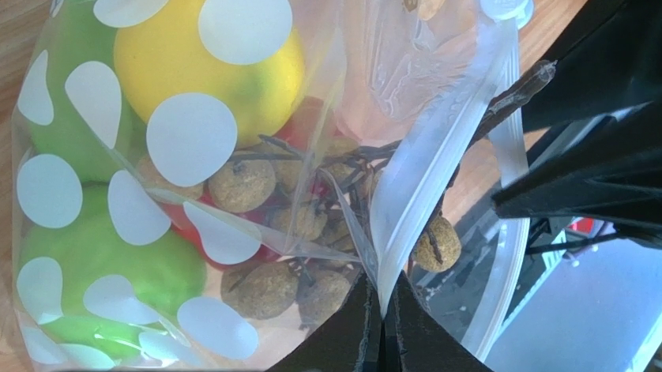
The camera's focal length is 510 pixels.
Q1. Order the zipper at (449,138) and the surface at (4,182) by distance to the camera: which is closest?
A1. The zipper at (449,138) is closest.

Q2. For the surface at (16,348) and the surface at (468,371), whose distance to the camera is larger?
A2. That's the surface at (16,348).

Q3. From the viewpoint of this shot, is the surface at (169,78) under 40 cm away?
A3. yes

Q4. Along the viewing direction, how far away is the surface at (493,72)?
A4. Somewhere near 15.1 cm.

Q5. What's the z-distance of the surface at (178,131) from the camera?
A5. Around 18.0 cm.

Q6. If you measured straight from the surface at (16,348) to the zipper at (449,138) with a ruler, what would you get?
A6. Close to 25.5 cm.

